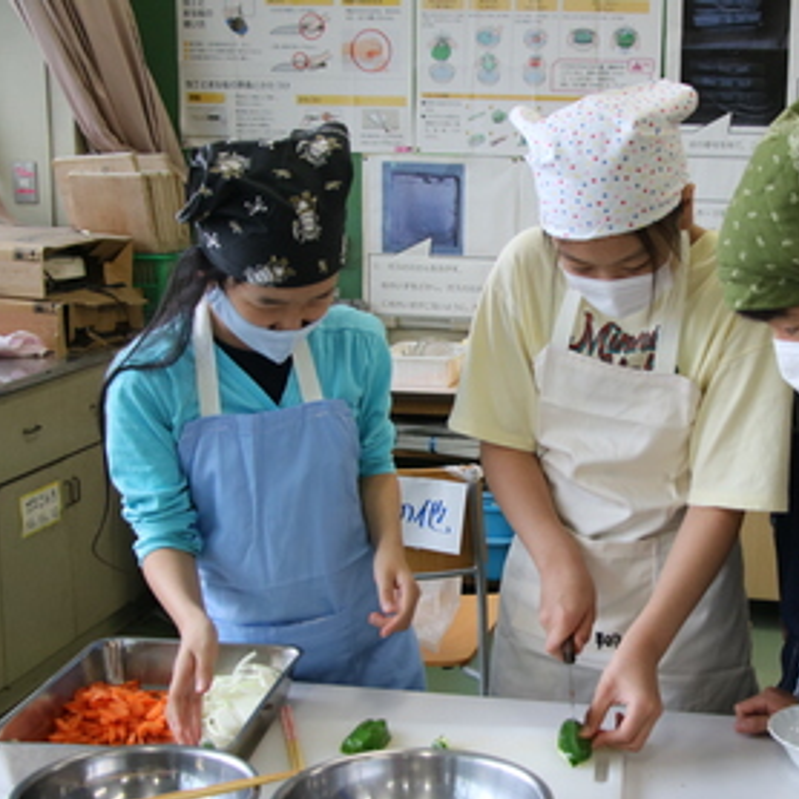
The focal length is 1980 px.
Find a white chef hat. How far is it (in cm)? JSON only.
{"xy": [610, 159], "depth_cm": 198.7}
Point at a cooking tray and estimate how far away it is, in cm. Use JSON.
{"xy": [122, 671], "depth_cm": 207.7}
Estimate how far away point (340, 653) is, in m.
2.22
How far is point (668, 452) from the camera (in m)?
2.15
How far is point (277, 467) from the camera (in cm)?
213.9
